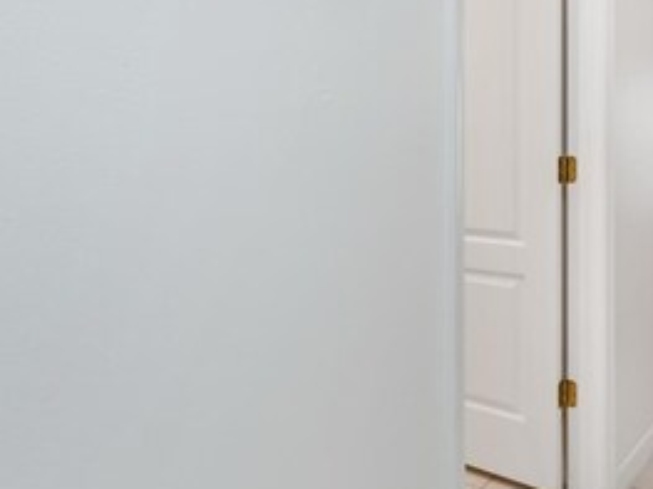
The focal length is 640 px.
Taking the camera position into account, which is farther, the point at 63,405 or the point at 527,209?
the point at 527,209

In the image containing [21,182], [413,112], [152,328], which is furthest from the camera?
[413,112]

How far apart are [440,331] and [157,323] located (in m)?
0.67

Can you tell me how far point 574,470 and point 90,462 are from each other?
1832 mm

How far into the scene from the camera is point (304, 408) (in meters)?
1.13

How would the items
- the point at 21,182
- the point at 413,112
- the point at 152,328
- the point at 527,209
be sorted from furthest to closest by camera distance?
the point at 527,209 > the point at 413,112 > the point at 152,328 > the point at 21,182

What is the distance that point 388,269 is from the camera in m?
1.25

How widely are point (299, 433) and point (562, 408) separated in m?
1.40

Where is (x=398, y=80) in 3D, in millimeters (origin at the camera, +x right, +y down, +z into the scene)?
(145, -324, 1201)

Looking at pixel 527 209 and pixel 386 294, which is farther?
pixel 527 209

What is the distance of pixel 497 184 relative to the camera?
7.30 ft

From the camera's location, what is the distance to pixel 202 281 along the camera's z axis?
3.13 ft

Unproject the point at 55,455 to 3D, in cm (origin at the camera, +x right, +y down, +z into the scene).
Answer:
(-30, 23, 85)

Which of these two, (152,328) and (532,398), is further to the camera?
(532,398)

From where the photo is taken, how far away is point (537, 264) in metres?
2.17

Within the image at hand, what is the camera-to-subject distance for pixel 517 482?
2.35 metres

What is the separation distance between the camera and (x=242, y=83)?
0.95 metres

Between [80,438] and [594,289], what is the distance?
66.6 inches

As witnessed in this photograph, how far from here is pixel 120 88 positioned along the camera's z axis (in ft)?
2.71

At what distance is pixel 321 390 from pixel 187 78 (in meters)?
0.57

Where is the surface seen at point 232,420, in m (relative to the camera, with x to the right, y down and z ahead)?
(-0.13, 0.25, 1.02)

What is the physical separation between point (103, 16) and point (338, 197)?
49cm

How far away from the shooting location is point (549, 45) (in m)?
2.02
